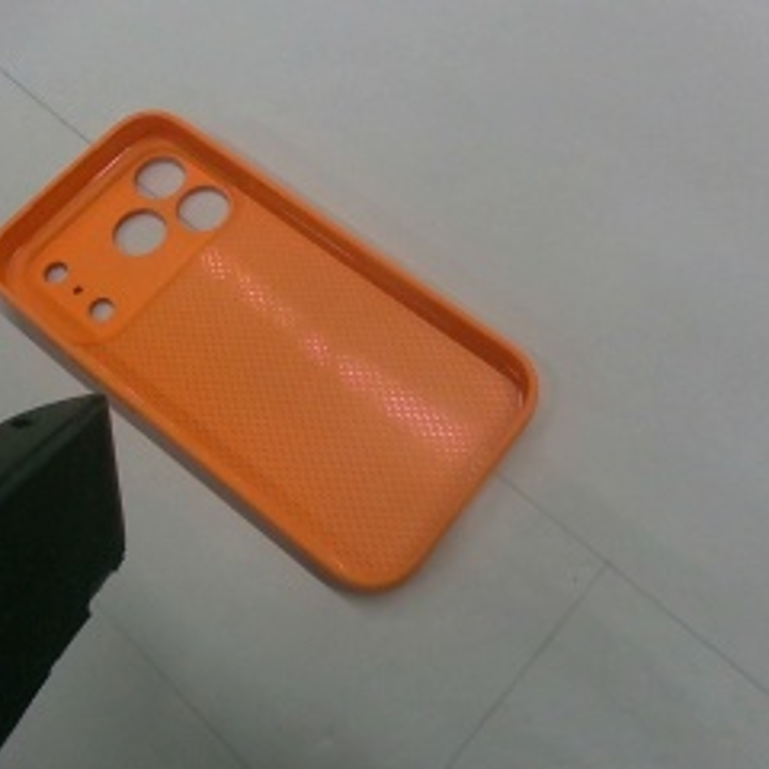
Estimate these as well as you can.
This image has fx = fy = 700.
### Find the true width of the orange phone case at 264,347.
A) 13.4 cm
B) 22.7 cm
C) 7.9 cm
C)

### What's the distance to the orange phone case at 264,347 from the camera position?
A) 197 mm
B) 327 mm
A)

